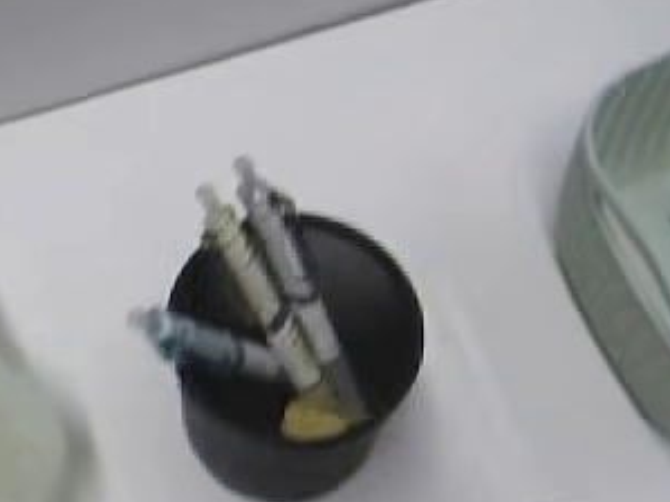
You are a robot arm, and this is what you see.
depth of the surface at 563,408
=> I'd say 44.8 centimetres.
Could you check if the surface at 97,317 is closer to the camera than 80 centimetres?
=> yep
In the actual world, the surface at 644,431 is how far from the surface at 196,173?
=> That's roughly 21.2 centimetres.
